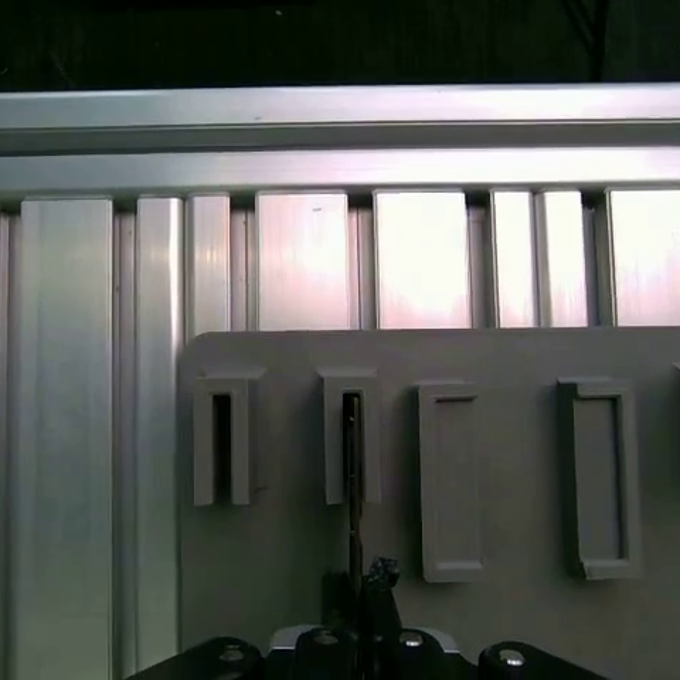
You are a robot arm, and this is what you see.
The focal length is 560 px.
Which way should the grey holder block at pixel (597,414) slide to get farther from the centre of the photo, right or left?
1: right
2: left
1: right
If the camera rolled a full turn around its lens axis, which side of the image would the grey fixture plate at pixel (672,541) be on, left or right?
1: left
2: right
2: right
